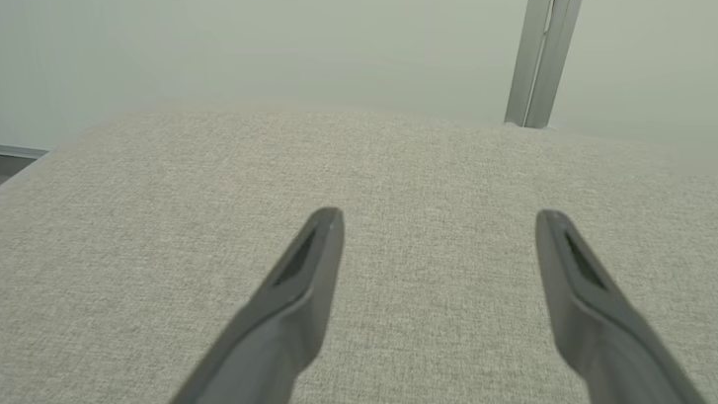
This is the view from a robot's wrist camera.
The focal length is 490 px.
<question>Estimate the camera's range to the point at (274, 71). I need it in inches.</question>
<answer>The depth is 31.1 in.</answer>
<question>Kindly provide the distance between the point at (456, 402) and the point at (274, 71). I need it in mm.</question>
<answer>approx 679 mm</answer>
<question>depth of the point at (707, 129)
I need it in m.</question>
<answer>Looks like 0.696 m.</answer>
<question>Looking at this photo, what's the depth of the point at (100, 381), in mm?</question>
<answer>It's about 218 mm away.</answer>
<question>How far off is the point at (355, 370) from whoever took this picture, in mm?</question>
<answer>Its depth is about 218 mm.</answer>
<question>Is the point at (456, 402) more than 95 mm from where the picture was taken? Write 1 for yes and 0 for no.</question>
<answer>1</answer>
